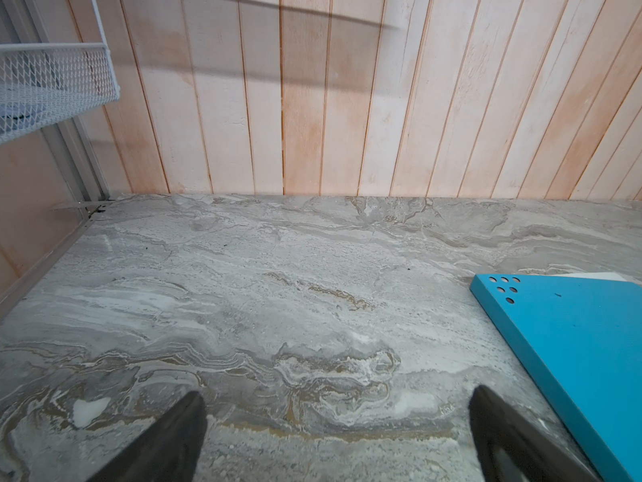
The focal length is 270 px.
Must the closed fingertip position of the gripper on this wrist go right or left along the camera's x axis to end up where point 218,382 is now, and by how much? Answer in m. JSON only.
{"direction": "left", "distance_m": 0.082}

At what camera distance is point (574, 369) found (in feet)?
0.675

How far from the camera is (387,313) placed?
267mm

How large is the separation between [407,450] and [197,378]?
0.521 ft

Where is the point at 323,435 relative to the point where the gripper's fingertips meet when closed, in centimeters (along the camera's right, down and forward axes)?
(-0.3, 7.0, 8.8)

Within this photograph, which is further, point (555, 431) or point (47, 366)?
point (47, 366)

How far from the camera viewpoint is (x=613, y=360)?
217mm

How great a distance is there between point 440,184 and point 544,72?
0.231 m

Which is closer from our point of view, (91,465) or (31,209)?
(91,465)

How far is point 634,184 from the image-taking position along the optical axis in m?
0.575

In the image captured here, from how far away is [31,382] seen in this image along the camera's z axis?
20.1 cm

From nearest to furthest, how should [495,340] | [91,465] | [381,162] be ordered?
[91,465]
[495,340]
[381,162]

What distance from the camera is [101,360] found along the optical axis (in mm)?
216

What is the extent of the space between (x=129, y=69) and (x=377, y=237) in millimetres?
394

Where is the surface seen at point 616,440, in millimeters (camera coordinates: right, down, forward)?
(199, 125, 166)

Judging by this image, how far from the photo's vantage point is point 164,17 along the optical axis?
1.181 ft

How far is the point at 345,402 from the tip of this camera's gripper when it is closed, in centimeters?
12.1

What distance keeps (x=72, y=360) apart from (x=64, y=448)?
65mm

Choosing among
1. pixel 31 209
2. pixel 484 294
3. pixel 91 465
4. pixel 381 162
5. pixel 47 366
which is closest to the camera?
pixel 91 465

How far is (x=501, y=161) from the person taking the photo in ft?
1.677

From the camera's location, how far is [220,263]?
0.311m

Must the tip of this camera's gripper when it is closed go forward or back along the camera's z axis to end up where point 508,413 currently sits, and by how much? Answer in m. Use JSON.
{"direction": "back", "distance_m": 0.020}

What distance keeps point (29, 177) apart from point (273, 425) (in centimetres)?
40.9

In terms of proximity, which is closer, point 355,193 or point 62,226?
point 62,226

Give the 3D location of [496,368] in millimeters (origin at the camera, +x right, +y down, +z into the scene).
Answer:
(154, 105, 225)

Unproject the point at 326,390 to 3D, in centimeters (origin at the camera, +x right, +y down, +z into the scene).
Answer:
(0.5, 10.7, 20.4)

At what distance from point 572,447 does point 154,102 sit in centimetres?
57.2
